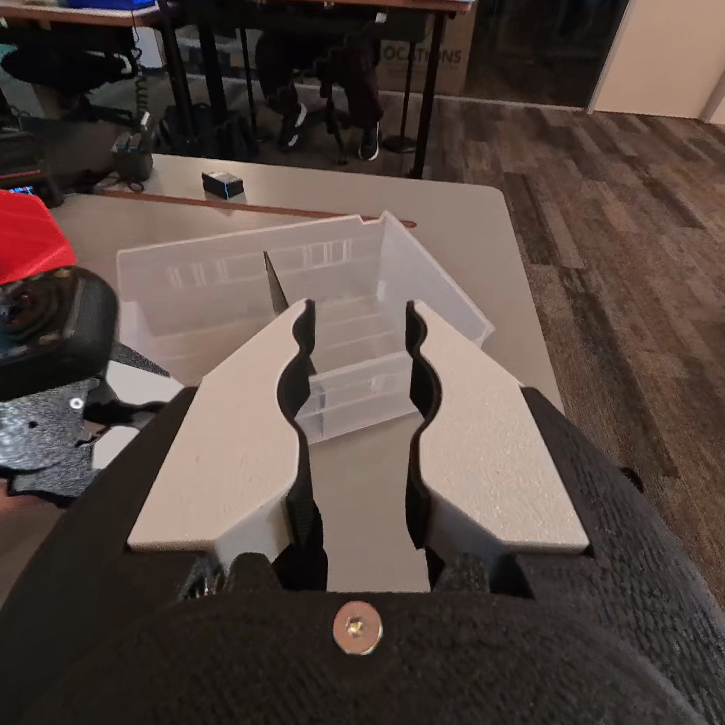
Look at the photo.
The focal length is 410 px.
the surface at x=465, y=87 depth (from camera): 3481 mm
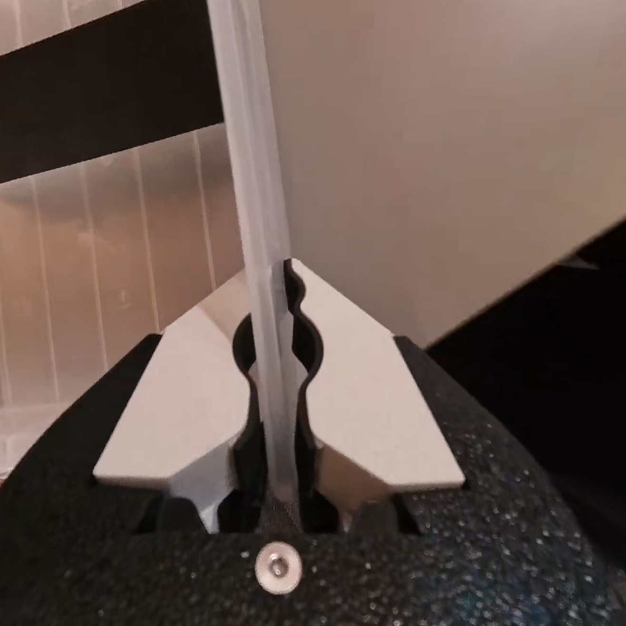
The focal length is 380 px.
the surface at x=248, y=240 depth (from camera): 100 mm
